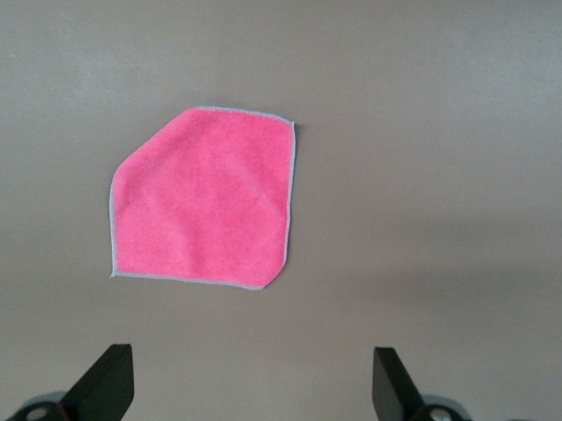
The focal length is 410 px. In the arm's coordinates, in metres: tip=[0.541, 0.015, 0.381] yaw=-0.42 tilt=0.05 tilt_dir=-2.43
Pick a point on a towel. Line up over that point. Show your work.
Towel: pixel (200, 197)
Going straight down, the gripper lands at: (278, 207)
Offset right in the image ≈ -0.102 m
Offset up in the image ≈ 0.013 m
Image right, in the arm's axes = (cos(yaw), sin(yaw)) = (cos(-0.42), sin(-0.42)) = (0.913, -0.408)
Image up, in the arm's axes = (-sin(yaw), cos(yaw)) = (0.408, 0.913)
Move = offset right × image right + offset up × image up = -0.102 × (0.913, -0.408) + 0.013 × (0.408, 0.913) = (-0.088, 0.053) m
Target = tip + move = (0.541, 0.015) + (-0.088, 0.053) = (0.453, 0.068) m
Distance to move = √((-0.088)² + 0.053²) = 0.103 m
Lined up already (within 0.02 m)? 0.103 ≥ 0.02, so no
